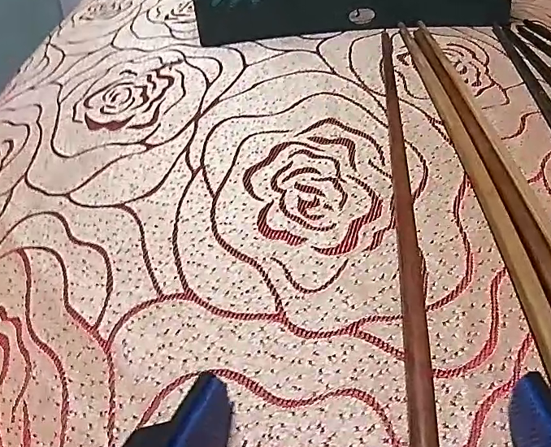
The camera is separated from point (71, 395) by 13.4 centimetres.
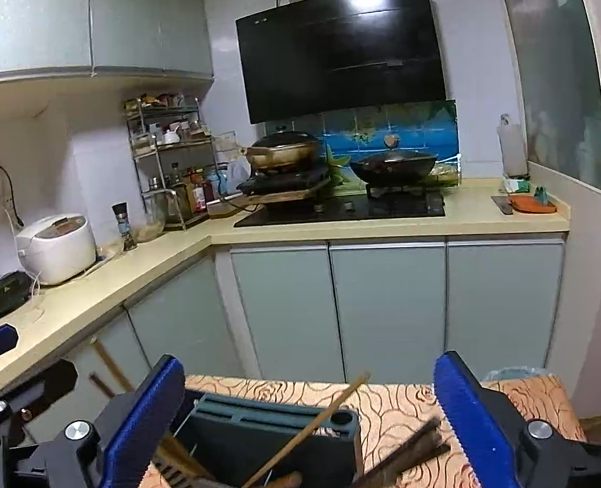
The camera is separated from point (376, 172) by 112.1 centimetres.
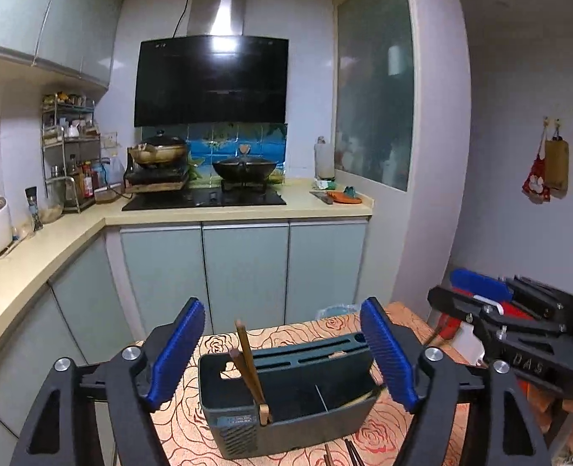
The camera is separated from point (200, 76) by 115.3 centimetres.
